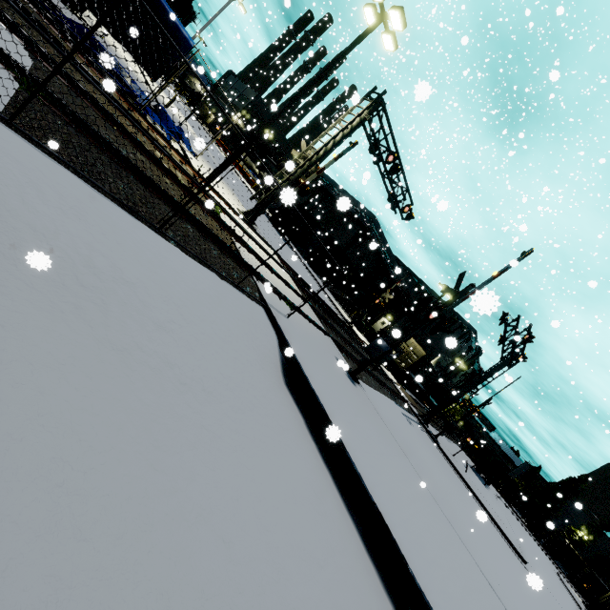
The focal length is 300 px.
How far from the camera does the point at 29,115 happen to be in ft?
12.9

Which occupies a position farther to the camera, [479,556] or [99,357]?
[479,556]

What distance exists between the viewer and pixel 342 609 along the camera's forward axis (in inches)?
130

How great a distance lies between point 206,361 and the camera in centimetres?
415

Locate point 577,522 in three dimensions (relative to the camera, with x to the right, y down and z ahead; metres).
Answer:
(66.91, 53.55, 75.00)

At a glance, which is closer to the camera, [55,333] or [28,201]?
[55,333]

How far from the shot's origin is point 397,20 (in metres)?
11.6

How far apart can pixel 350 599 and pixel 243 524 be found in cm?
176

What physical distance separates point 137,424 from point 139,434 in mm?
91

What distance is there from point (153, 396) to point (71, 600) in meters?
1.64

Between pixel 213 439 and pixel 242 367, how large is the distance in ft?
5.18

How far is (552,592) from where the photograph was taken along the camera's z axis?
2134 cm

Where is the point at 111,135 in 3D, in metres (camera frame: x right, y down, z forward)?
(-3.94, -3.43, 6.19)

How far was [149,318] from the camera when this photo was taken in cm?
366

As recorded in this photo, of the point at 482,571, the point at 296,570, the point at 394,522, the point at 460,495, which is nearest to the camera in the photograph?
the point at 296,570

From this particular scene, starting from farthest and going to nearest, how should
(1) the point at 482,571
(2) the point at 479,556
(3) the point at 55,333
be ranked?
(2) the point at 479,556, (1) the point at 482,571, (3) the point at 55,333

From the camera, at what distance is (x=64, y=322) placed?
282 cm

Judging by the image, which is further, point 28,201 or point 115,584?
point 28,201

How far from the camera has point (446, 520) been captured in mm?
7980

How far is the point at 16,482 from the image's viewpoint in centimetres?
176

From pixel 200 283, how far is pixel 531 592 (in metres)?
19.7

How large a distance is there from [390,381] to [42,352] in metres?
24.9

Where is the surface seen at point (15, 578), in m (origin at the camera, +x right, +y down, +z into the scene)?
(-1.44, 1.36, 1.52)
